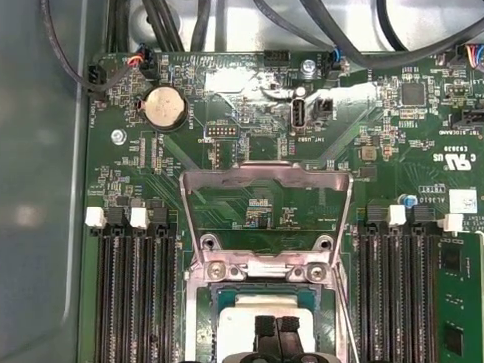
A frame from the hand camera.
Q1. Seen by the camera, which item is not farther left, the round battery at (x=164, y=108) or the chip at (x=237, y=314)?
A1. The chip

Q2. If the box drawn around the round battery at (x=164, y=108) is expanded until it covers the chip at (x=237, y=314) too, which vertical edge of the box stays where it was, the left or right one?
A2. Left

